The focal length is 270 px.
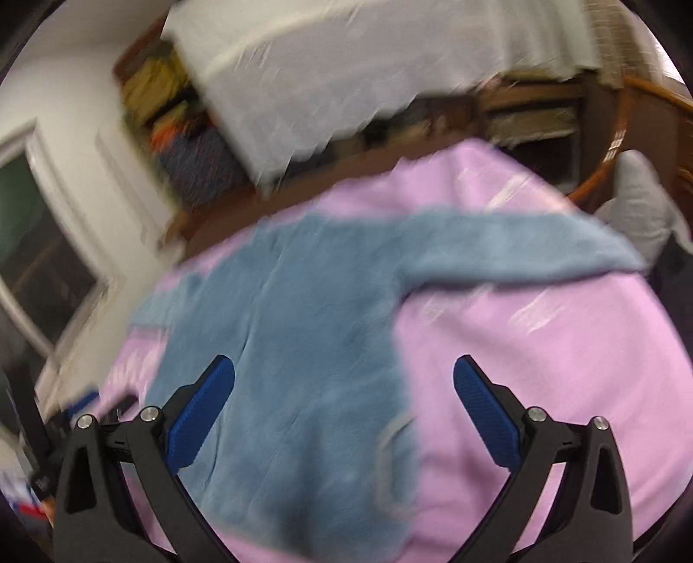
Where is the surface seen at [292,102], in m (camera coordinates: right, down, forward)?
(-0.228, -0.816, 0.983)

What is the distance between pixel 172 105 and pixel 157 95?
170 millimetres

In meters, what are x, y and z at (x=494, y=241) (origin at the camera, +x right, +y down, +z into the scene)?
(0.162, -0.045, 0.250)

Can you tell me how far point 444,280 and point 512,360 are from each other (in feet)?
0.347

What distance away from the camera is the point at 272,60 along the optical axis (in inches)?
32.82

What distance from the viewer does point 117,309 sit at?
0.993 meters

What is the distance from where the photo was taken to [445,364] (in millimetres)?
189

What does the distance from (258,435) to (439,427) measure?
140 mm

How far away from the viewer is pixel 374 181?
19.12 inches

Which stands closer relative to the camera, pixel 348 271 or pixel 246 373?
pixel 246 373

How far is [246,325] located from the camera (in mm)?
298

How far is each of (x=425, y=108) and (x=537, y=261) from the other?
1.032 meters

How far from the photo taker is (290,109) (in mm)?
1003

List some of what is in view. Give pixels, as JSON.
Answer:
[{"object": "wooden chair", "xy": [615, 142]}]

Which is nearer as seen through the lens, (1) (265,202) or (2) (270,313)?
(2) (270,313)

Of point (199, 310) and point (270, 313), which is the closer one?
point (270, 313)

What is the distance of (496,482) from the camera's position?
0.353 feet

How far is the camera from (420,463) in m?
0.131
